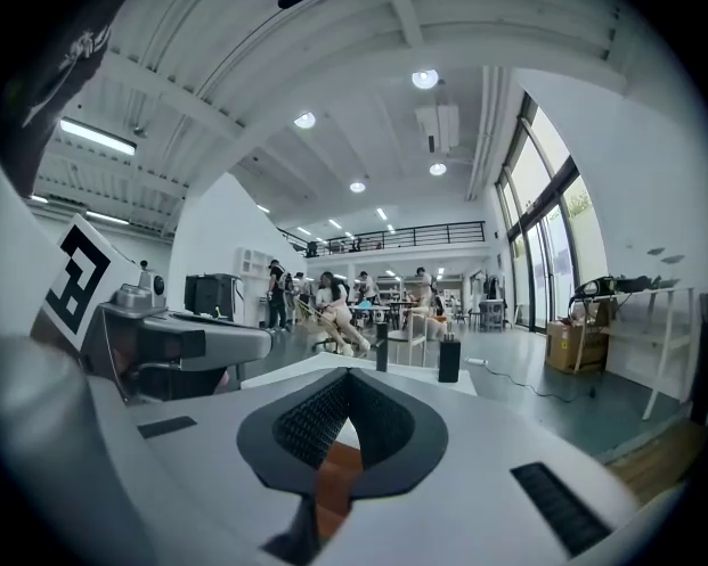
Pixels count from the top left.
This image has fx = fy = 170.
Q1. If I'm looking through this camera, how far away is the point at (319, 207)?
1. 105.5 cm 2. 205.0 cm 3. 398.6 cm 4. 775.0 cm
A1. 4

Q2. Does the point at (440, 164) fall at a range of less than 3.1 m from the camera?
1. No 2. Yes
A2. 1

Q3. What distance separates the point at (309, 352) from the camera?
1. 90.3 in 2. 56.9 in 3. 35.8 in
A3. 1

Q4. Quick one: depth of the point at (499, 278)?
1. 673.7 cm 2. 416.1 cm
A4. 2

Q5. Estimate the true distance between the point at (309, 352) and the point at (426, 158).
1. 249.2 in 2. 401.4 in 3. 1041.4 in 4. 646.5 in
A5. 1

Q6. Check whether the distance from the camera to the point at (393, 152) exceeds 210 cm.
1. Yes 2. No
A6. 1

